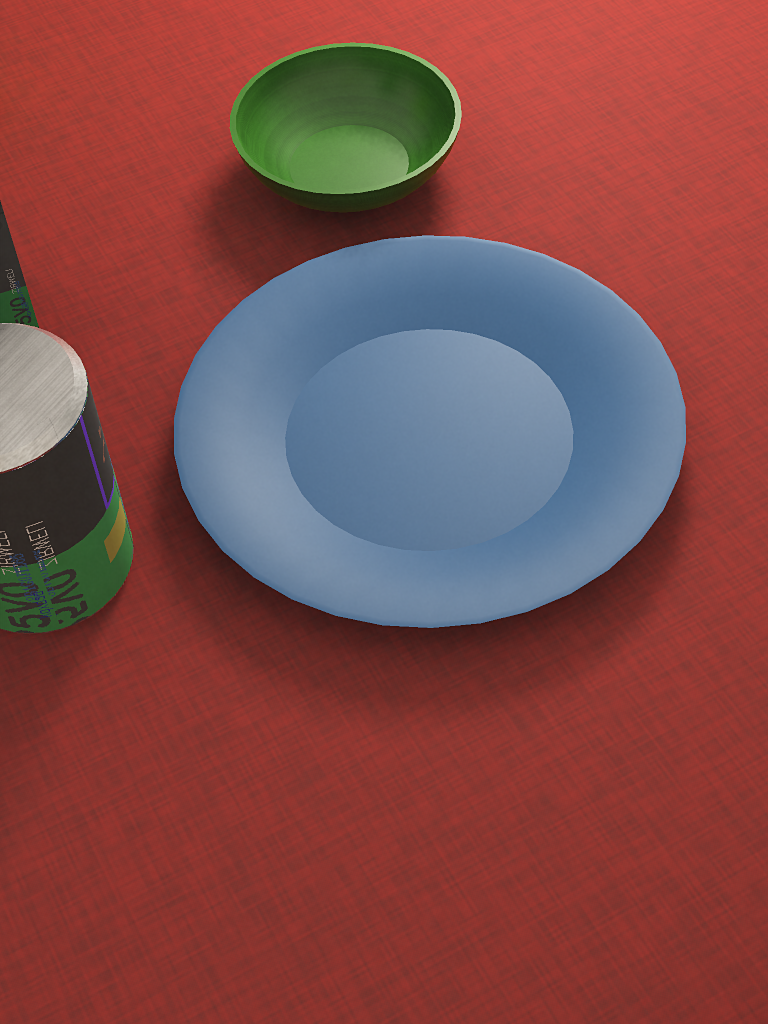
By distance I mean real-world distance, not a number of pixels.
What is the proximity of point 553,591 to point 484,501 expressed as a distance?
0.205 feet

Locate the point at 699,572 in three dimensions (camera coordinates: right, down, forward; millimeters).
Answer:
(128, 25, 662)

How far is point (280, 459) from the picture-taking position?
0.701 meters

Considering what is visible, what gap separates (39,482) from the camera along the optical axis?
0.585m

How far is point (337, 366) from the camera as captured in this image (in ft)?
2.405

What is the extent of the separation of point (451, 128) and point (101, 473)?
0.282 meters

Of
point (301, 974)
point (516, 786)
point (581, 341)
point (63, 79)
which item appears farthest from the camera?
point (63, 79)

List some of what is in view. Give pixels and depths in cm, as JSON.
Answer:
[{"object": "bowl", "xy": [346, 125], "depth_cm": 83.3}]

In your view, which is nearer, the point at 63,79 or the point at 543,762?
the point at 543,762

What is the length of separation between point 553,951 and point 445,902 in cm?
4.2

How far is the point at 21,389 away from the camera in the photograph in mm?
590

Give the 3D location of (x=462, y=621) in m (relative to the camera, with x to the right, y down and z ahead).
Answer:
(0.030, 0.042, 0.631)

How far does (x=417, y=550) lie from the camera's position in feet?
2.197

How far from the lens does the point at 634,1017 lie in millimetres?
553

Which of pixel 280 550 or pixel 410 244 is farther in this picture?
pixel 410 244

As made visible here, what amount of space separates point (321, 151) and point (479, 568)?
273 millimetres

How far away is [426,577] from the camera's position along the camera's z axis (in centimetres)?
65.3

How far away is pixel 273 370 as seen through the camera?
2.382 ft
